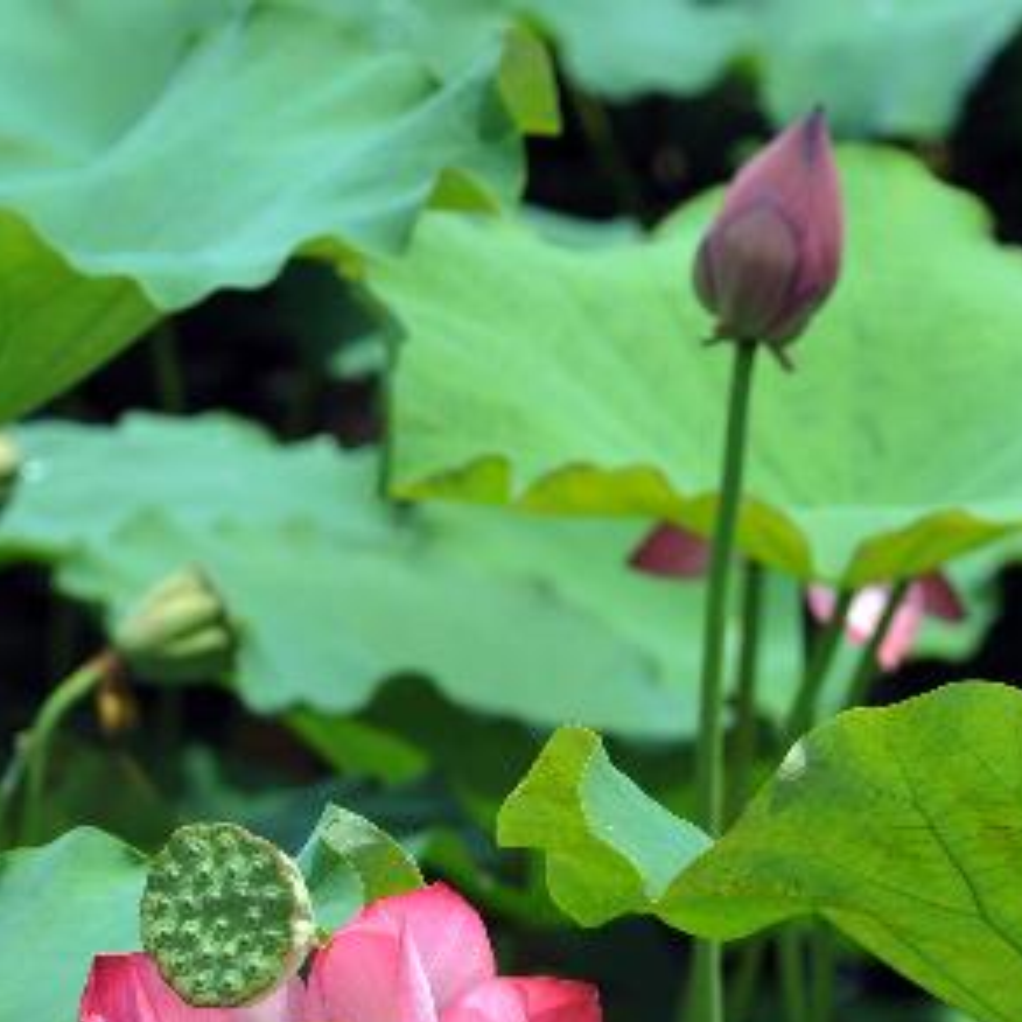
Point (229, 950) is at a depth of 8.4 ft.
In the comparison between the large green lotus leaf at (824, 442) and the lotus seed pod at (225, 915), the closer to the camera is the lotus seed pod.
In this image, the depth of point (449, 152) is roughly 11.7 ft.
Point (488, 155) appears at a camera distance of 11.7 ft.
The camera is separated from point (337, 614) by 14.1 ft.
